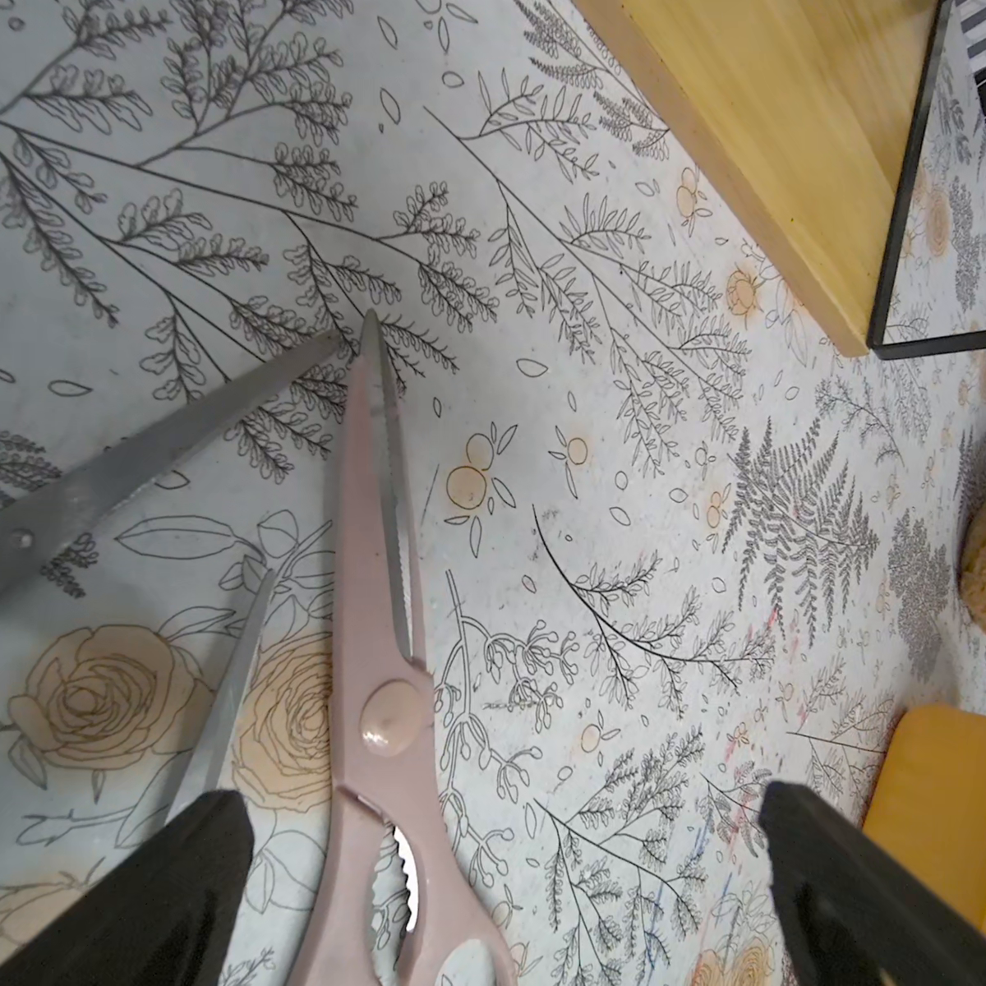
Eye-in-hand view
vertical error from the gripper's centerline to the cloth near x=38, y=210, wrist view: Up: 8.6 centimeters.
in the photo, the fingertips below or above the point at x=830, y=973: Above.
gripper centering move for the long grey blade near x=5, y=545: Left: 8.0 centimeters; up: 4.0 centimeters.
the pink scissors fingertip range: 4.4 centimeters.
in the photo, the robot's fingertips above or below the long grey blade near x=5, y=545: Below.
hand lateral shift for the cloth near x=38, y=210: Left: 7.8 centimeters.
